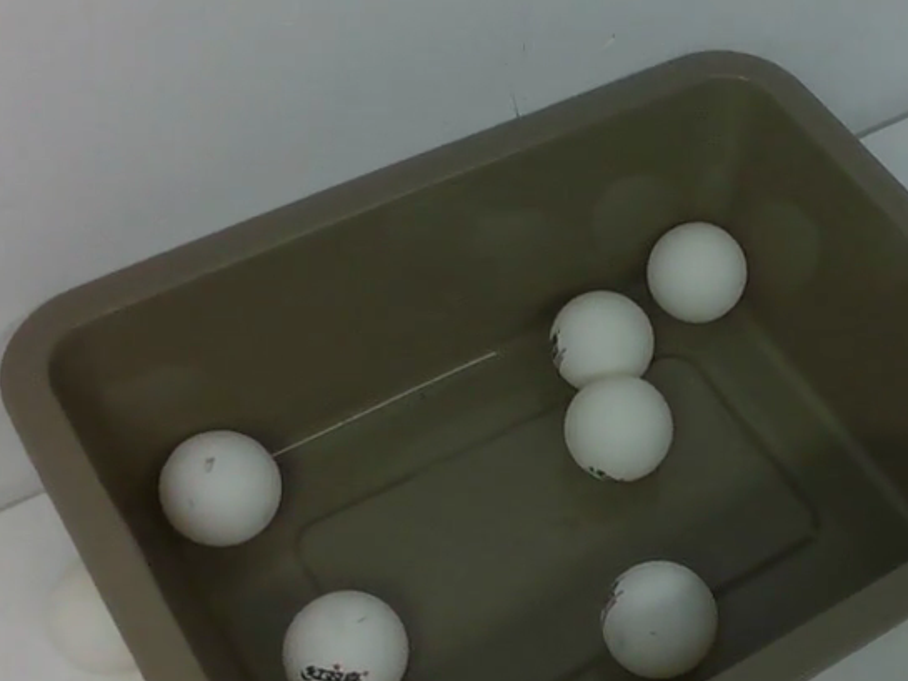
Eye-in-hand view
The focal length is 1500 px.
(1) From the camera, how far is the white table tennis ball @ (x=622, y=430)?
a) 13 inches
b) 21 inches
Solution: b
(2) 2.1 inches: is the white table tennis ball @ (x=622, y=430) wider than that?
a) Yes
b) No
Solution: b
